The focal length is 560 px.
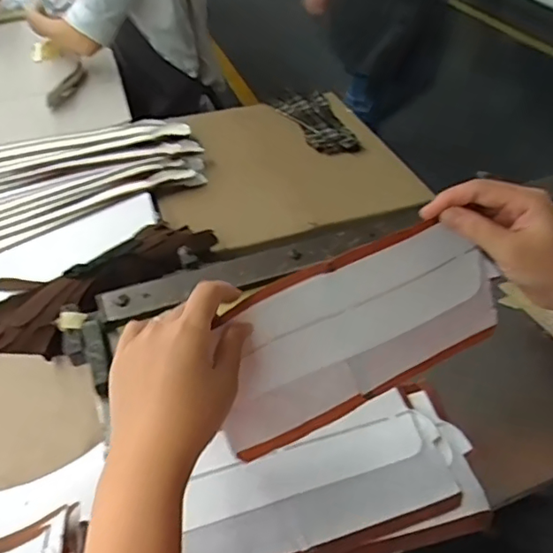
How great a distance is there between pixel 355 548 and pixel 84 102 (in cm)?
111.8

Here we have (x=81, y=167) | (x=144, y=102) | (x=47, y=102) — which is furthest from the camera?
(x=144, y=102)

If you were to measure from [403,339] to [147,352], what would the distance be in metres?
0.199

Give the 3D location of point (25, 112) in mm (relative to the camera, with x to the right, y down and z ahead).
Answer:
(-538, -351, 1207)

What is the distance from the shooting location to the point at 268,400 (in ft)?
1.345

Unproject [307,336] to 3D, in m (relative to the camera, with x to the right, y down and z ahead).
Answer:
(0.022, 0.043, 0.402)

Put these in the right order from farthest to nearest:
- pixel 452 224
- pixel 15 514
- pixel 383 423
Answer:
1. pixel 15 514
2. pixel 383 423
3. pixel 452 224

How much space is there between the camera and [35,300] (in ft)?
2.349

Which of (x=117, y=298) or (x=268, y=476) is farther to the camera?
(x=117, y=298)

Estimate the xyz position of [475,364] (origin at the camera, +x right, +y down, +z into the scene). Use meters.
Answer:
(0.189, 0.083, 0.534)

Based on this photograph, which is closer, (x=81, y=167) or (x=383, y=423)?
(x=383, y=423)

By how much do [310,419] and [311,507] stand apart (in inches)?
2.42

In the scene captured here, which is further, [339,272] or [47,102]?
[47,102]

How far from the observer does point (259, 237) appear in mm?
934

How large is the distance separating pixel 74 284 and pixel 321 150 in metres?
0.549

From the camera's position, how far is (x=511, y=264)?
0.364 metres

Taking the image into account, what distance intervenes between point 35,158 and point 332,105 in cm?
60.8

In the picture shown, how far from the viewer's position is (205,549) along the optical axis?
0.380 m

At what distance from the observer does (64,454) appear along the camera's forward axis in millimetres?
581

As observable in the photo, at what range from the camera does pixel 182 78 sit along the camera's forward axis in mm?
1467

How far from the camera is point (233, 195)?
3.275ft

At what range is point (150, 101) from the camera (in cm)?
142.1

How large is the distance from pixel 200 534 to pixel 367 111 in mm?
1882
